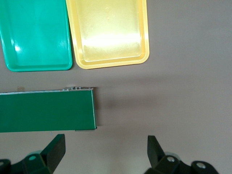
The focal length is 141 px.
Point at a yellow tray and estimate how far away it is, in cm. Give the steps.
Pixel: (108, 32)
Opposite edges: (71, 35), (148, 30)
Apparent size = √((148 − 71)² + (35 − 30)²) = 77 px
Real size ≈ 26.7 cm
Distance = focal length × real size / apparent size = 141 × 26.7 / 77 = 48.9 cm
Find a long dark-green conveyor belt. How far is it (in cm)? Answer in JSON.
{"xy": [47, 110], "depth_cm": 50.5}
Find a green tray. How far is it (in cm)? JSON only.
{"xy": [36, 32], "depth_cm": 51.5}
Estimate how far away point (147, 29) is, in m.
0.483
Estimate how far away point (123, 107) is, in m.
0.567
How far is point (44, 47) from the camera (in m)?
0.525
